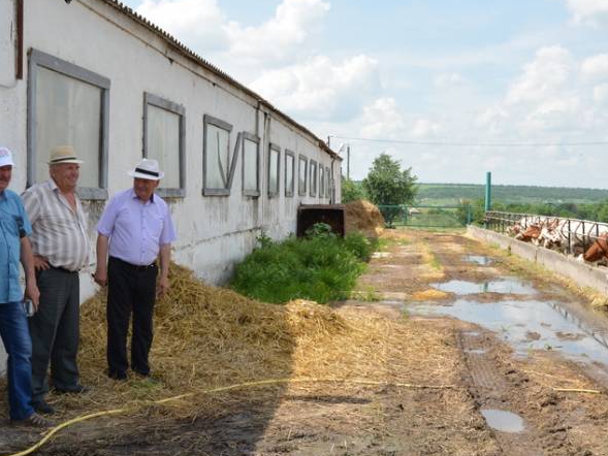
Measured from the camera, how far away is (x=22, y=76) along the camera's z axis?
253 inches

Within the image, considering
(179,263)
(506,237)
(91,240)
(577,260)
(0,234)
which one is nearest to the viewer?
(0,234)

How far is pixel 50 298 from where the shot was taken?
18.1ft

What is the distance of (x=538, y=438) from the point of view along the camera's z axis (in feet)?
17.7

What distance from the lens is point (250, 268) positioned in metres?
13.3

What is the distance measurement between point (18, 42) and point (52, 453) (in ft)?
11.6

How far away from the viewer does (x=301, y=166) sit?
2542 centimetres

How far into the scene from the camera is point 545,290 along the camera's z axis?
15.1m

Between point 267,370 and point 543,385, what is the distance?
261cm

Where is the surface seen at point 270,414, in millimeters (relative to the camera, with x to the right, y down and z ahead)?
(-260, 1464, 5821)

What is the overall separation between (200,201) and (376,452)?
7476mm

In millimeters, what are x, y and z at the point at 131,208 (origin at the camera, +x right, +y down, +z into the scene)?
(-1476, -163, 6366)

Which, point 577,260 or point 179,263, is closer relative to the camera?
point 179,263

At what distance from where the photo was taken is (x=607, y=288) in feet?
44.2

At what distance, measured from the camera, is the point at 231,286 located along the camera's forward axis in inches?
508

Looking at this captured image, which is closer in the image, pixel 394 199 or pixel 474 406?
pixel 474 406

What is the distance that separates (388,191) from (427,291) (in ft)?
141

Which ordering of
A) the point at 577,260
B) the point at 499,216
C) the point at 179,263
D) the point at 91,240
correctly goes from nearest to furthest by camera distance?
the point at 91,240, the point at 179,263, the point at 577,260, the point at 499,216

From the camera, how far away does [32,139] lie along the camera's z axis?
6589 millimetres

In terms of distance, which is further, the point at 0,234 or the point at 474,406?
the point at 474,406

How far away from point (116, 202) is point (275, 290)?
19.8 ft

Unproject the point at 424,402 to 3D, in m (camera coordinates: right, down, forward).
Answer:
(1.02, 1.48, 6.29)

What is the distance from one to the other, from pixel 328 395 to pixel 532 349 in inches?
141
